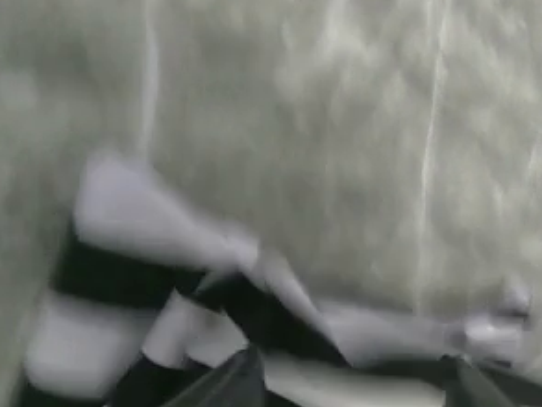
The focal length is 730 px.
Guess how far the spot at pixel (356,402) is from the lens.
a) 25.3 cm
b) 116.0 cm
c) 11.8 cm
d) 54.1 cm
=> a) 25.3 cm
Give me the depth of the spot at pixel (98,204).
a) 30.8 cm
b) 74.7 cm
c) 19.8 cm
d) 47.9 cm
=> c) 19.8 cm
Please report the distance between the lens and the spot at pixel (474,0).
a) 6.1 cm
b) 26.0 cm
c) 12.5 cm
=> b) 26.0 cm
distance camera the spot at pixel (91,2)
a) 18.9 cm
b) 28.1 cm
=> a) 18.9 cm
